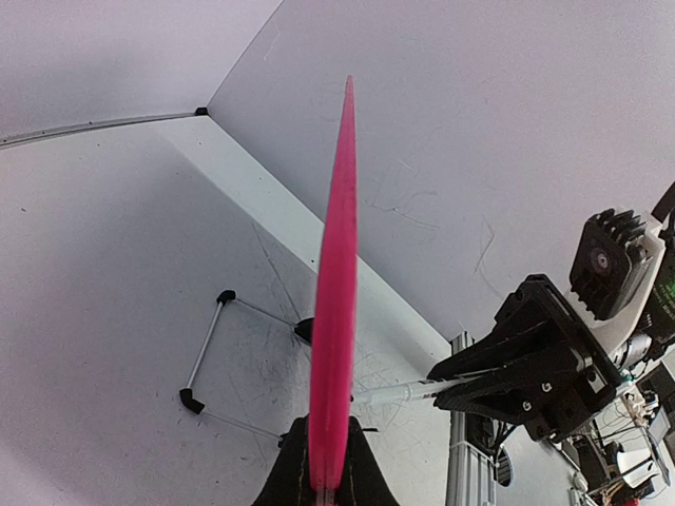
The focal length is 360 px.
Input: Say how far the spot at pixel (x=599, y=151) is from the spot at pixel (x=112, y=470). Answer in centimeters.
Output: 82.0 cm
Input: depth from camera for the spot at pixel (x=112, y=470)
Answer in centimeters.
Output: Depth: 19.5 cm.
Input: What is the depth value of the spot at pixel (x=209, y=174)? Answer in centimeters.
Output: I'd estimate 55.0 cm.
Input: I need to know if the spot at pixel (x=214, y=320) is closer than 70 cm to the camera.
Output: yes
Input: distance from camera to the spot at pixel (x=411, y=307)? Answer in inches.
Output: I'd estimate 28.3 in.
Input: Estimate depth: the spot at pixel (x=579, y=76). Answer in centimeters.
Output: The depth is 49.3 cm.
